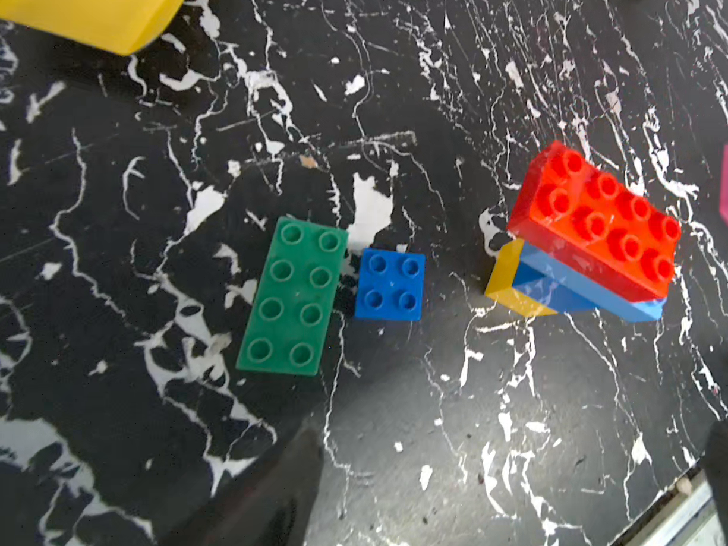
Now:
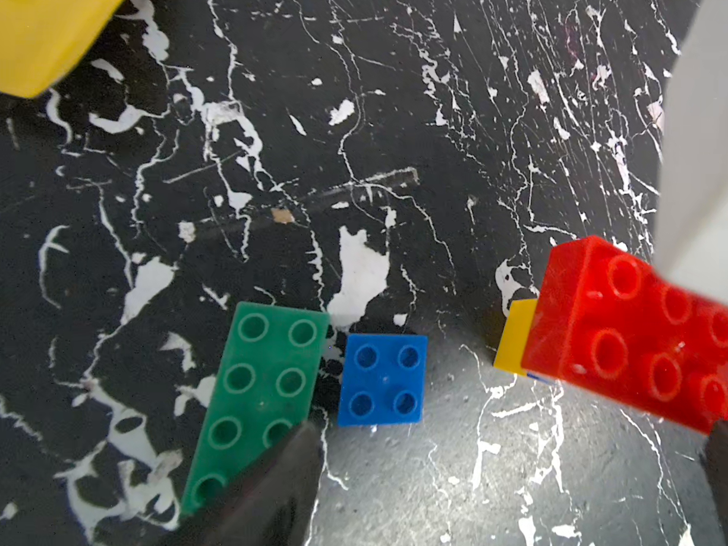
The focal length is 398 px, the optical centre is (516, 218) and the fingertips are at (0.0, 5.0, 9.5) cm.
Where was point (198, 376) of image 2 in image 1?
[243, 279]
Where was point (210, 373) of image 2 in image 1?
[252, 276]
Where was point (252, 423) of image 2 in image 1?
[291, 305]
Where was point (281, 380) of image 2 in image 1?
[313, 275]
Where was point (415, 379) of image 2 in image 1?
[416, 284]
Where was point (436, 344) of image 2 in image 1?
[431, 270]
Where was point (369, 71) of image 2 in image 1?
[376, 54]
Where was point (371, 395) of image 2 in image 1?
[382, 294]
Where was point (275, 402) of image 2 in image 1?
[308, 291]
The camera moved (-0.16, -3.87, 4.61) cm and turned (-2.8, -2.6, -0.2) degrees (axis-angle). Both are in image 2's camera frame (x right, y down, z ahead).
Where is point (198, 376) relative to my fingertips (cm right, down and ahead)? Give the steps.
Same point in image 1: (243, 279)
Lens distortion: small
With the camera's turn undone = (243, 279) rotated by (2.8, 2.6, 0.2) degrees = (270, 257)
Disparity in y = 257 - 376 = -119 px
Pixels from centre = 257 - 218 = 39 px
Depth = (focal length × move down - pixels from centre × move ahead) / disparity = (398 × (-3.87) - 39 × 4.61) / (-119) = (-1540.26 - 179.79) / (-119) = -1720.05 / (-119) = 14.5 cm
Right of the camera ≈ -11.6 cm
Down from the camera ≈ 5.4 cm
From the fingertips = (right, down, depth) - fingertips = (-11.6, 5.4, 14.5) - (0.0, 5.0, 9.5) = (-11.6, 0.4, 5.0) cm
If I closed now, would that point be between the fingertips? no
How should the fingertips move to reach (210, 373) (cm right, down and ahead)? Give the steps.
Same point in image 1: (252, 276)
Lens distortion: small
With the camera's turn undone = (252, 276) rotated by (2.8, 2.6, 0.2) degrees = (279, 254)
Disparity in y = 254 - 373 = -119 px
Pixels from centre = 254 - 218 = 36 px
Depth = (focal length × move down - pixels from centre × move ahead) / disparity = (398 × (-3.87) - 36 × 4.61) / (-119) = (-1540.26 - 165.96) / (-119) = -1706.22 / (-119) = 14.3 cm
Right of the camera ≈ -11.0 cm
Down from the camera ≈ 5.3 cm
From the fingertips = (right, down, depth) - fingertips = (-11.0, 5.3, 14.3) - (0.0, 5.0, 9.5) = (-11.0, 0.3, 4.8) cm
If I closed now, would that point be between the fingertips? no
